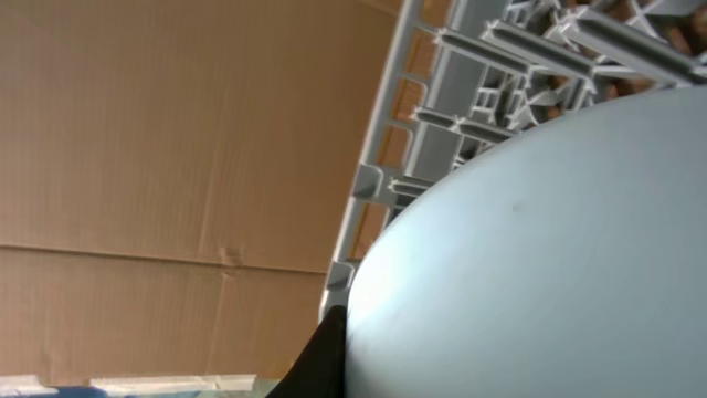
### What's the camera's distance to point (242, 284) in centimetres? Answer in JSON.
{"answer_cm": 52.9}

### Nearer to camera: point (297, 368), or point (42, 314)? Answer in JSON.
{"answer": "point (297, 368)"}

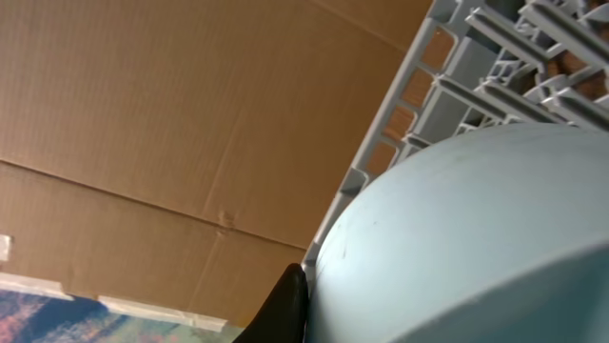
### What's the camera's distance to point (225, 138) in centimetres? Answer in JSON.
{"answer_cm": 48.1}

### Nearer to camera: point (252, 286), or point (42, 125)? Answer in JSON.
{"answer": "point (42, 125)"}

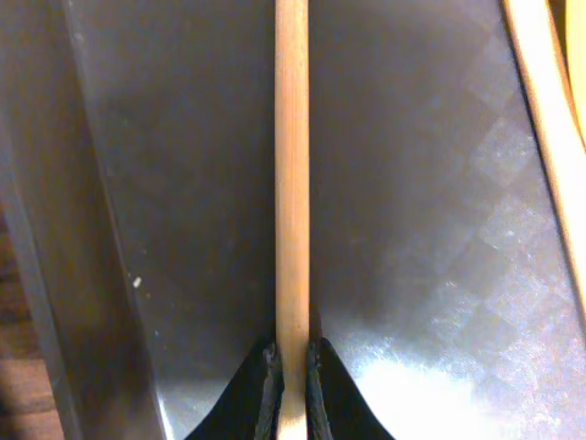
### What's the camera's distance to point (261, 66) in centimetres? Answer in JSON.
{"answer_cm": 8.7}

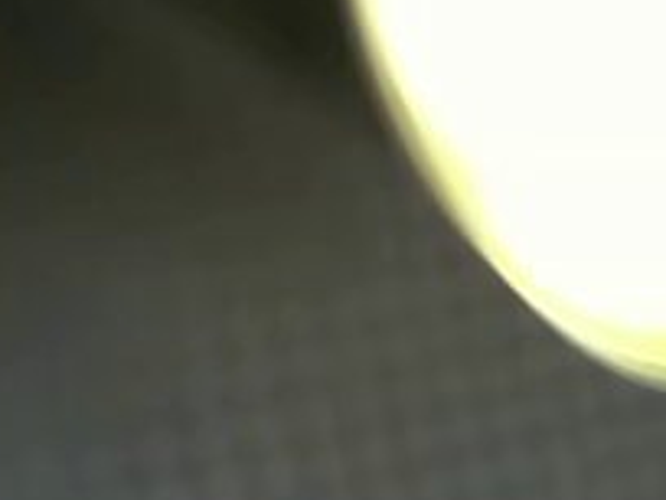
### What's the camera's distance to point (31, 168) in centimetres? Answer in JSON.
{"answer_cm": 36.4}

